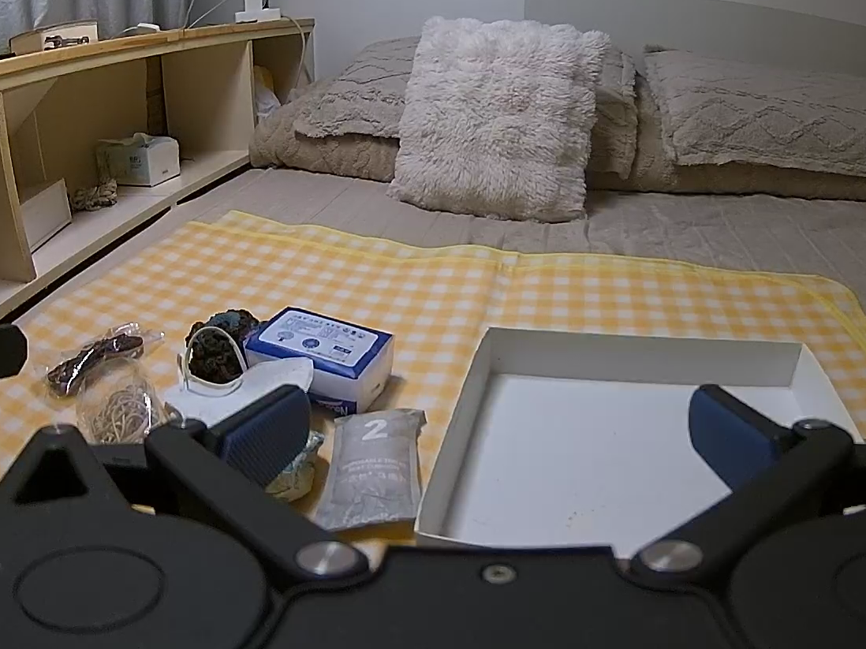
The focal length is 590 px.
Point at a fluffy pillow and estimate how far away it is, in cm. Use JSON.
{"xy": [498, 117], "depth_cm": 98.8}
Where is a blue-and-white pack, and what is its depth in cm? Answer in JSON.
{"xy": [349, 356], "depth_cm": 49.8}
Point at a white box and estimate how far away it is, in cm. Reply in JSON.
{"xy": [568, 445], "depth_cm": 46.5}
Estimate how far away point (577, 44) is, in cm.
100.9
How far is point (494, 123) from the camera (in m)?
0.987
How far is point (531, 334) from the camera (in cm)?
55.2
